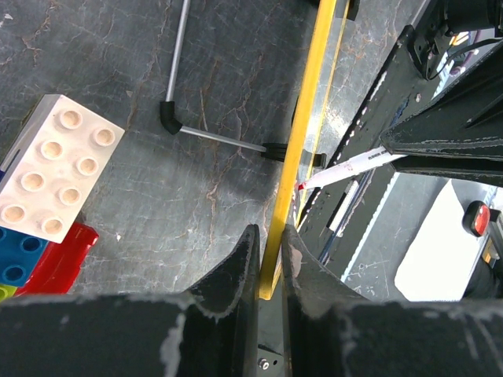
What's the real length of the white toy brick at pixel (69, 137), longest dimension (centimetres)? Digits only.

6.2

